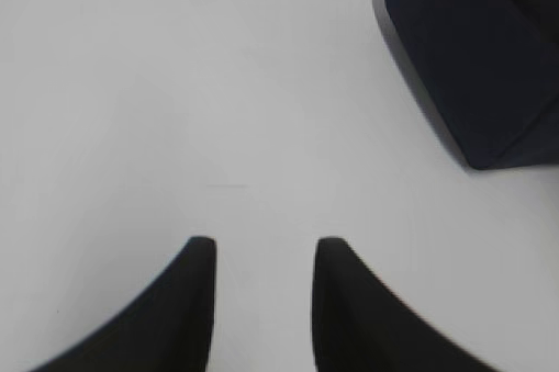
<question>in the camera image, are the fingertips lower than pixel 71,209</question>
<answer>Yes.</answer>
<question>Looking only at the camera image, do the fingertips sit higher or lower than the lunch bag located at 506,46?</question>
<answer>Lower.</answer>
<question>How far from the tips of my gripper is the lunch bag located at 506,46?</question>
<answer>13.6 inches.</answer>
